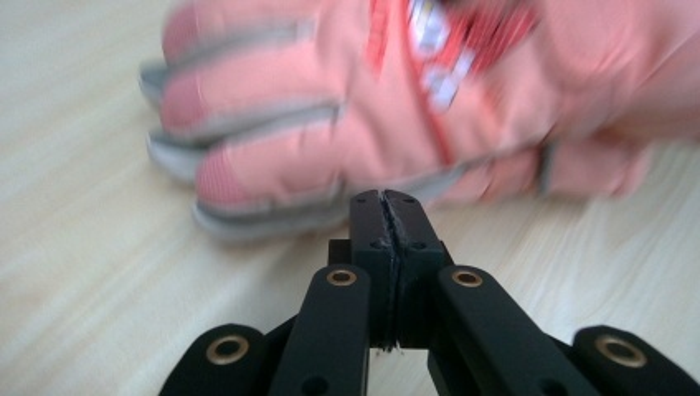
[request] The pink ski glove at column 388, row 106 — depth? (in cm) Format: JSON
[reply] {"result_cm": 11.6}
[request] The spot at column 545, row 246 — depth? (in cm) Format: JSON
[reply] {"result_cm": 16.9}
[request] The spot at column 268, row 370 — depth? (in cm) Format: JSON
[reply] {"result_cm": 5.6}
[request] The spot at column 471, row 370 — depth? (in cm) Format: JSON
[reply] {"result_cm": 5.6}
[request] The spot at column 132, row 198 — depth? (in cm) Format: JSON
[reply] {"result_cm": 17.3}
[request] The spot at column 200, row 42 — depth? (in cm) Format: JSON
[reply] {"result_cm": 13.3}
